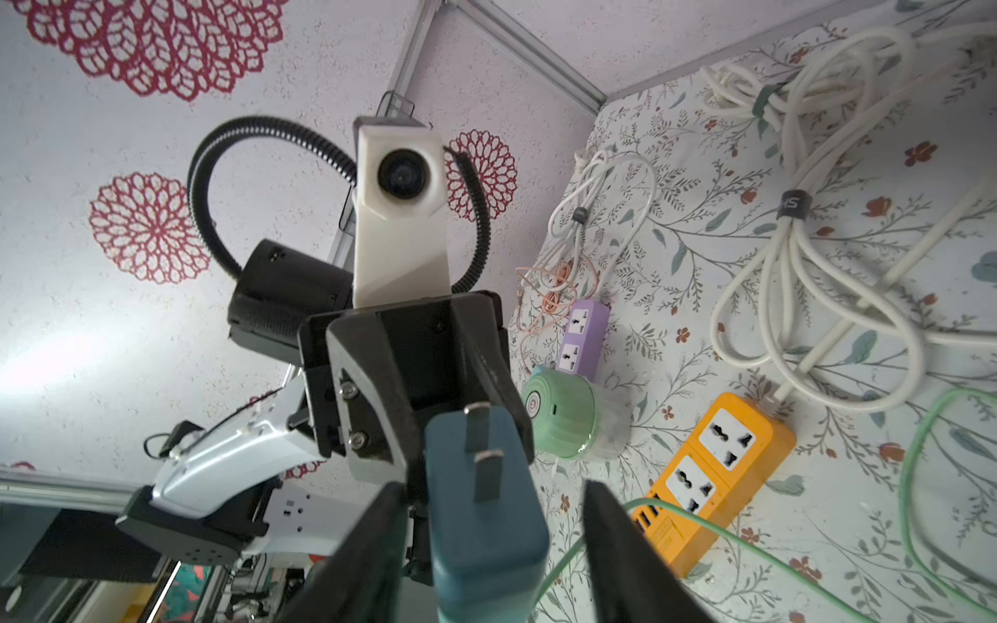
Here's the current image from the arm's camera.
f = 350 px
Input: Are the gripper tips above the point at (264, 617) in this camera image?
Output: Yes.
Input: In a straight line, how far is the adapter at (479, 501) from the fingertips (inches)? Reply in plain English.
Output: The distance from the fingertips to the adapter at (479, 501) is 0.7 in.
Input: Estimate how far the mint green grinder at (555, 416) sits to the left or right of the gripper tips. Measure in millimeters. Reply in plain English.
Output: The arm's lateral step to align the jaws with the mint green grinder at (555, 416) is 61 mm right.
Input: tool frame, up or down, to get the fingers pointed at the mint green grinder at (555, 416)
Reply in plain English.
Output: To aim directly at the mint green grinder at (555, 416), the end effector must shift, in its own frame, down.
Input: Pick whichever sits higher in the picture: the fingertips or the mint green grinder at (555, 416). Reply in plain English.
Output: The mint green grinder at (555, 416) is higher in the picture.
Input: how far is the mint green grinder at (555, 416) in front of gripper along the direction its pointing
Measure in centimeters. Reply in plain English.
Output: Counting only the direction the gripper points, the mint green grinder at (555, 416) is ahead of the jaw tips by 21.3 cm.
